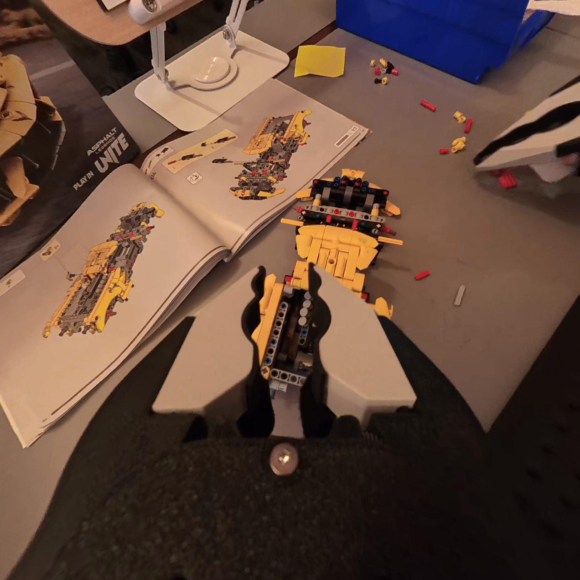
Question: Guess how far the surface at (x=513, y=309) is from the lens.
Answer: Approximately 0.242 m.

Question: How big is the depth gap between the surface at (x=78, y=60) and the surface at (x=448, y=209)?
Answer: Approximately 1.316 m.

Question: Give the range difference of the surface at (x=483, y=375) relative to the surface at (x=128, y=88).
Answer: Approximately -0.183 m.

